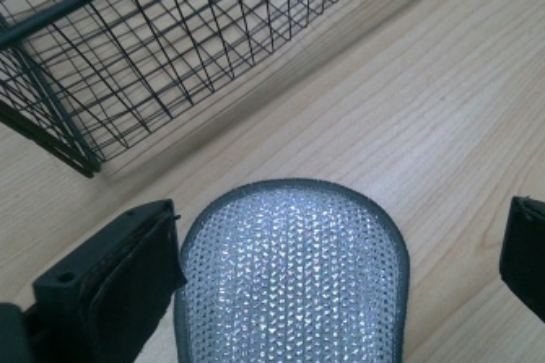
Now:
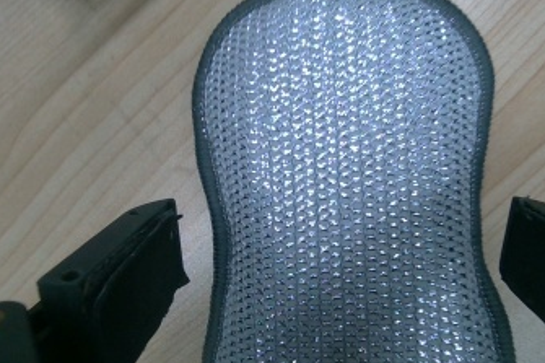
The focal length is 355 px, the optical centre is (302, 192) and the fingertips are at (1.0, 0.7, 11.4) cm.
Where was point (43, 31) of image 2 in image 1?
[66, 199]
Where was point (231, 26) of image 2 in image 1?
[213, 213]
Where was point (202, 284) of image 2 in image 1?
out of view
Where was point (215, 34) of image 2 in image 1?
[200, 218]
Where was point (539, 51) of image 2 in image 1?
[445, 238]
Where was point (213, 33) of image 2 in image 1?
[199, 216]
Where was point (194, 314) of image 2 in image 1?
out of view
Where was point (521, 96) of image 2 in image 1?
[434, 273]
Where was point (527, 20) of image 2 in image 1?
[435, 215]
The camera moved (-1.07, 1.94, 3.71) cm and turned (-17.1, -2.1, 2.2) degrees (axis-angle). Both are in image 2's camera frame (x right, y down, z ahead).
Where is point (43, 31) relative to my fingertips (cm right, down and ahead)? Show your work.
Match in image 1: (66, 199)
Lens distortion: small
Corrected for the turn = (66, 199) rotated by (17.1, 2.1, -2.2) degrees = (75, 101)
Shift in y = 101 − 31 = 70 px
Pixels from centre = 101 − 192 = -91 px
Depth = (focal length × move down − pixels from centre × move ahead) / shift = (355 × 1.94 − (-91) × 3.71) / 70 = (688.7 − (-337.61)) / 70 = 1026.31 / 70 = 14.7 cm
Right of the camera ≈ -10.9 cm
Down from the camera ≈ -6.7 cm
From the fingertips = (right, down, depth) − fingertips = (-10.9, -6.7, 14.7) − (1.0, 0.7, 11.4) = (-11.9, -7.4, 3.3) cm
Would closing now pinch that exact spot? no
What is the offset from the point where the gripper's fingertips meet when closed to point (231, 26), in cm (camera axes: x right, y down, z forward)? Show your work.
Match in image 1: (213, 213)
Lens distortion: small
Corrected for the turn = (213, 213) rotated by (17.1, 2.1, -2.2) degrees = (223, 109)
Shift in y = 109 − 26 = 83 px
Pixels from centre = 109 − 192 = -83 px
Depth = (focal length × move down − pixels from centre × move ahead) / shift = (355 × 1.94 − (-83) × 3.71) / 83 = (688.7 − (-307.93)) / 83 = 996.63 / 83 = 12.0 cm
Right of the camera = (x − centre x) × depth / focal length = (231 − 302) × 12.0 / 355 = -2.4 cm
Down from the camera = (y − centre y) × depth / focal length = (26 − 192) × 12.0 / 355 = -5.6 cm
From the fingertips = (right, down, depth) − fingertips = (-2.4, -5.6, 12.0) − (1.0, 0.7, 11.4) = (-3.4, -6.3, 0.6) cm
Would closing now pinch that exact spot? no
